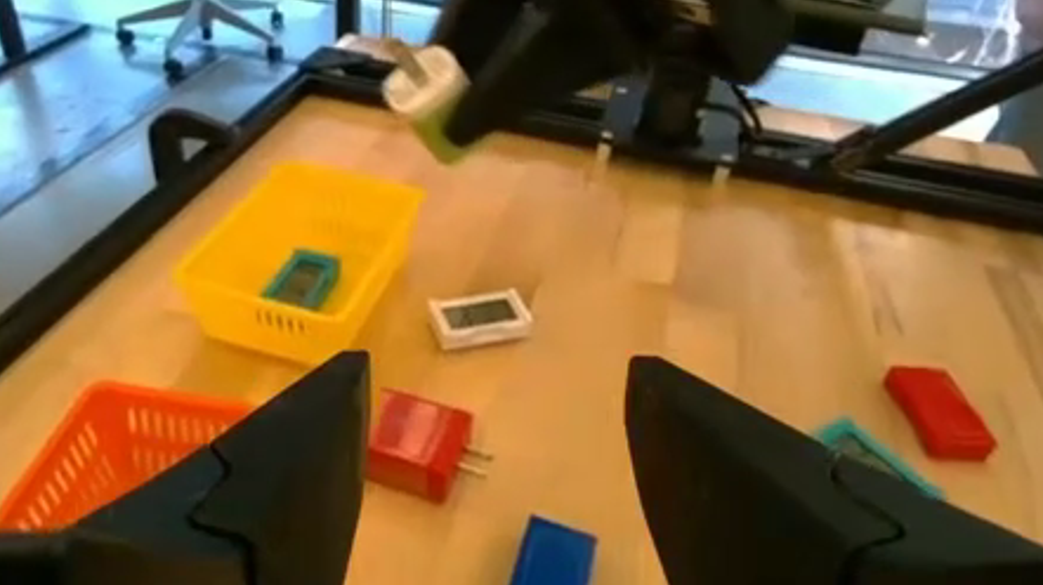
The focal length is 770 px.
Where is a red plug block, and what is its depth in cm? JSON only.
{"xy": [423, 439], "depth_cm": 40.2}
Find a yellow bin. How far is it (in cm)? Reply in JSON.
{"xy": [289, 208], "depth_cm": 57.3}
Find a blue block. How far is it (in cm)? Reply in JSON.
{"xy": [553, 581], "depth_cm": 35.1}
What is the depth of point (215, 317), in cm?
47.0
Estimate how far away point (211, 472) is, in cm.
6.8
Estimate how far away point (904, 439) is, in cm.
45.1
